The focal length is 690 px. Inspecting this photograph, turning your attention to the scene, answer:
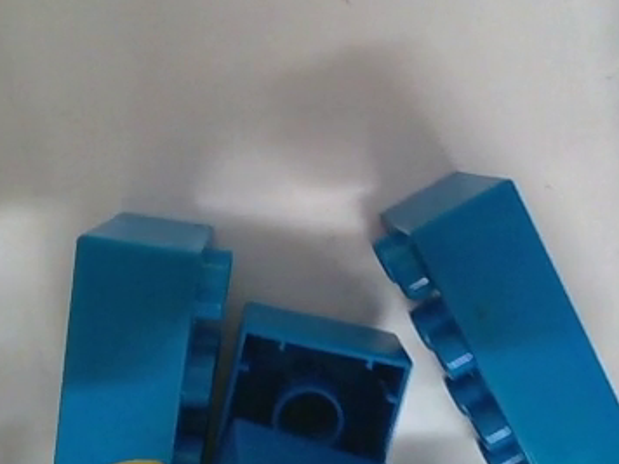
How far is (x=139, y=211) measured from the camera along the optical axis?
0.453ft

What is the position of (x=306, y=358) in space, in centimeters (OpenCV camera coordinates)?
(0.0, 2.4, 12.7)

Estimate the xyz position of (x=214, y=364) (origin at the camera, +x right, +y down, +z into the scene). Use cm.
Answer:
(-1.7, 2.3, 12.0)

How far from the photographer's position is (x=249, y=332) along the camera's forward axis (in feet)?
0.390

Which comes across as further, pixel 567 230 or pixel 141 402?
pixel 567 230

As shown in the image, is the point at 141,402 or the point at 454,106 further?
the point at 454,106

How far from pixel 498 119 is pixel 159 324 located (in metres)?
0.079

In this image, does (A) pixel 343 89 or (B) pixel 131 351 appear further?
(A) pixel 343 89

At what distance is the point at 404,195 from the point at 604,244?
4.5 cm

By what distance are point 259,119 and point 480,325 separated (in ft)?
0.194

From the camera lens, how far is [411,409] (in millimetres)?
150

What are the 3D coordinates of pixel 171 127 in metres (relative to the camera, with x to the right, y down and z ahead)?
(-0.027, -0.021, 0.136)

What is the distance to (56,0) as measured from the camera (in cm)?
13.1

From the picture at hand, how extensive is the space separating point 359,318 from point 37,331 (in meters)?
0.067

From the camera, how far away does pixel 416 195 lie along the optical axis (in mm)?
139

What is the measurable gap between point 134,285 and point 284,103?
0.163ft

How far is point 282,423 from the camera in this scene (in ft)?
0.418

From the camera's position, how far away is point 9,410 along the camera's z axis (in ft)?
0.471

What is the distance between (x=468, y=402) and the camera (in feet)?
0.400

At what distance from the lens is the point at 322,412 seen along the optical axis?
0.426ft

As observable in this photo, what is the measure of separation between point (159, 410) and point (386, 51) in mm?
80
